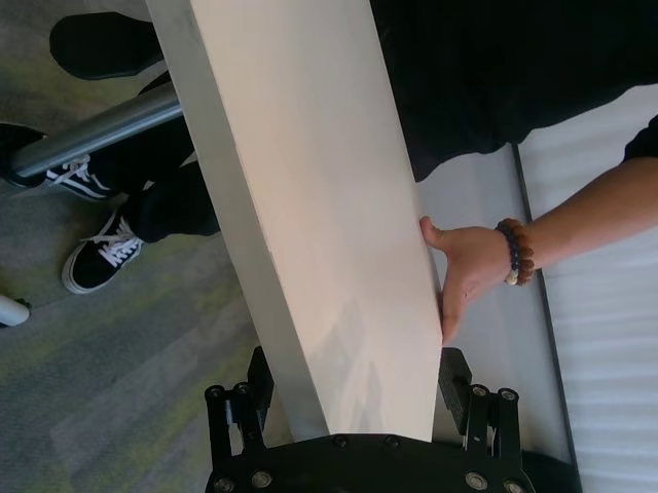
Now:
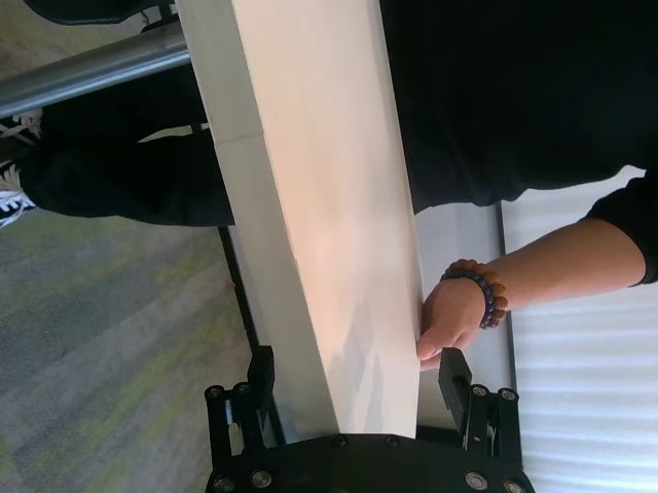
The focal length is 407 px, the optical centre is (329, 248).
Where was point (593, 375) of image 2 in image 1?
[649, 384]
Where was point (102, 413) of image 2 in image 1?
[150, 438]
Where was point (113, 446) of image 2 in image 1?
[161, 470]
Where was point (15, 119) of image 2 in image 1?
[65, 167]
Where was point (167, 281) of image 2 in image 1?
[205, 309]
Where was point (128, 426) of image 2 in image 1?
[174, 450]
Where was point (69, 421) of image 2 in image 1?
[120, 446]
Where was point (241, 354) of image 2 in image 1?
hidden
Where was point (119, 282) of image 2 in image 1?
[161, 312]
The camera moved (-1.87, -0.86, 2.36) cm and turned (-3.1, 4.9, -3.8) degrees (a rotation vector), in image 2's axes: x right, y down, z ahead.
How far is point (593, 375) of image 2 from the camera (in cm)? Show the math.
Same point in image 1: (649, 384)
Lens distortion: small
With the camera's turn undone = (649, 384) rotated by (3.1, -4.9, 3.8) degrees = (583, 371)
Shift in x = 583 − 593 = -10 px
Pixels from centre = 583 − 329 = 254 px
Depth = (focal length × move right − pixels from centre × move ahead) ÷ shift = (407 × (-1.87) − 254 × 2.36) ÷ (-10) = (-761.09 − 599.44) ÷ (-10) = -1360.53 ÷ (-10) = 136.1 cm
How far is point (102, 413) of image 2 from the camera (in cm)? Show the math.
Same point in image 1: (150, 438)
Lens distortion: small
With the camera's turn undone = (150, 438) rotated by (3.1, -4.9, 3.8) degrees = (100, 406)
Shift in y = 406 − 413 = -7 px, too small to triangulate
Depth by eye ≈ 95.7 cm
